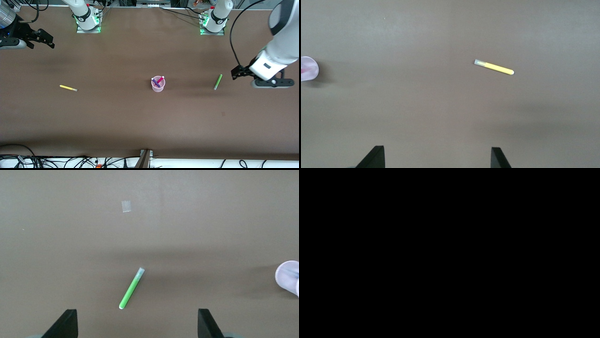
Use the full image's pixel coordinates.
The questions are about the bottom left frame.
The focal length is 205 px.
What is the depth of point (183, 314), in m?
0.58
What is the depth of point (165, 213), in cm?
55.6
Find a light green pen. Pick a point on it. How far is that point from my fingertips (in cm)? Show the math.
Where the fingertips would meet: pixel (138, 313), depth ≈ 16.4 cm
Light green pen: pixel (131, 288), depth ≈ 57.6 cm
Forward = object depth - fingertip depth = 57.6 - 16.4 = 41.2 cm
Right of the fingertips ≈ -4.4 cm
Down from the fingertips ≈ 8.7 cm
Total distance = √(forward² + right² + down²) = √(41.2² + (-4.4)² + 8.7²) = 42.3 cm
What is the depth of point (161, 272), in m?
0.57
